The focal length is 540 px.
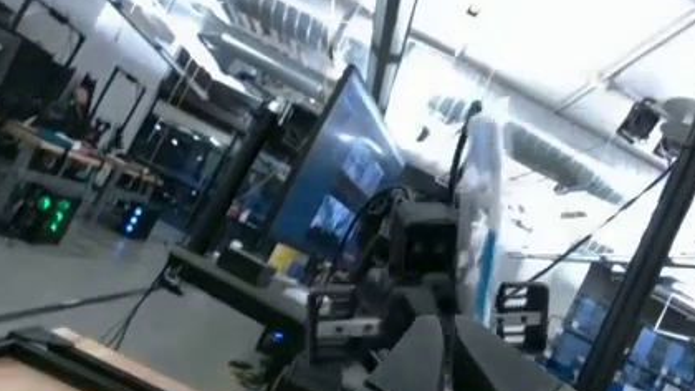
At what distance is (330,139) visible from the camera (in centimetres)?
126.4

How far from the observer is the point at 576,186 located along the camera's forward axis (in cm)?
438.4

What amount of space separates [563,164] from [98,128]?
403.4 centimetres

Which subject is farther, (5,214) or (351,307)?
(5,214)

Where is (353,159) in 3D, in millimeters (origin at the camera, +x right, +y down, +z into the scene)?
(19, -88, 1391)

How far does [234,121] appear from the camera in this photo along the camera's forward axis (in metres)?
5.380

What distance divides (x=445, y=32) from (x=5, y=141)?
10.769 feet

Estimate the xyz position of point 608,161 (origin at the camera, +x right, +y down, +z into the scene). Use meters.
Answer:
(2.118, -0.277, 4.214)

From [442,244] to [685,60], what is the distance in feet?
11.646

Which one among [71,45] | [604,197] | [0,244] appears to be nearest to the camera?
[0,244]

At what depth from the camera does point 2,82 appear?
12.774 ft

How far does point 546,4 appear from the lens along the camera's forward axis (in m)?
3.415

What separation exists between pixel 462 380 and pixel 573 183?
4.685m

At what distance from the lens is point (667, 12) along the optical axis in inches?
117.26

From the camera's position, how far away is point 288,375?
708 mm

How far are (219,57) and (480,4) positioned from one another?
260.3cm

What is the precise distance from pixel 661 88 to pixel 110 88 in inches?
176.77

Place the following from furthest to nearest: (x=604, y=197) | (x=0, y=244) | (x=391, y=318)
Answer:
1. (x=604, y=197)
2. (x=0, y=244)
3. (x=391, y=318)

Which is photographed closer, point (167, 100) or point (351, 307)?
point (351, 307)

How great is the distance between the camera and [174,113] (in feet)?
17.278

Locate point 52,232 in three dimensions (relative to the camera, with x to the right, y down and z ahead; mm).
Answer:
(-2279, 300, 4345)

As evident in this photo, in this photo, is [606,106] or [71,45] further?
[71,45]

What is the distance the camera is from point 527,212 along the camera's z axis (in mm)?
4613
